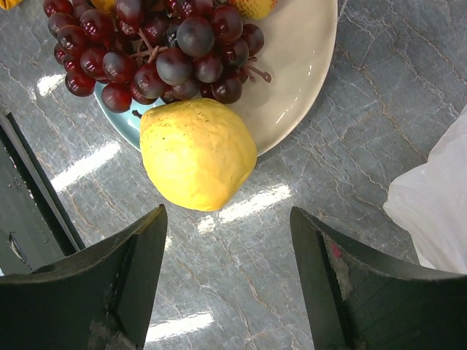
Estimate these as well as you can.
The distance from the fingertips to the lemon seen at (198, 147) is 4.4 centimeters.
The distance from the fingertips to the plate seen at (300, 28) is 14.1 centimeters.
